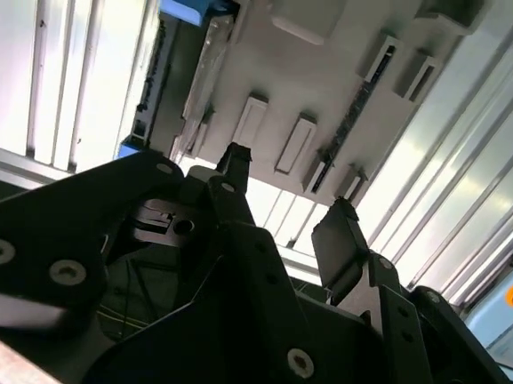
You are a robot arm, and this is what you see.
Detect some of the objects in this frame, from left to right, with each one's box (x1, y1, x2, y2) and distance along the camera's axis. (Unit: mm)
blue plastic part: [116, 144, 140, 158]; 170 mm
gray plastic panel: [199, 0, 459, 204]; 293 mm

